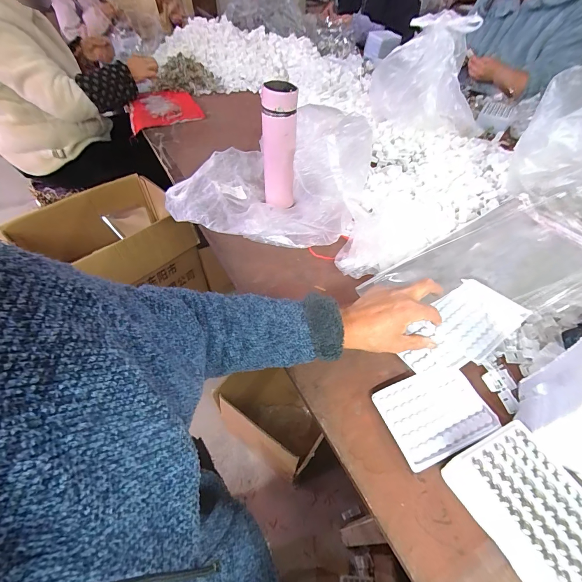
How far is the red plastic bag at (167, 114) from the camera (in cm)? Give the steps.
Edge pixels: (130, 123), (201, 108)
Physical span ≈ 24.3 cm
Span in pixels = sqrt((201 - 130)^2 + (123 - 108)^2) = 73 px
Focal length ≈ 310 px
Depth = focal length * physical span / span in pixels = 310 * 24.3 / 73 = 103.2 cm
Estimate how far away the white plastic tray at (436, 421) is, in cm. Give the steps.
Edge pixels: (391, 435), (474, 390)
Physical span ≈ 11.9 cm
Span in pixels = sqrt((474 - 391)^2 + (435 - 390)^2) = 94 px
Depth = focal length * physical span / span in pixels = 310 * 11.9 / 94 = 39.2 cm
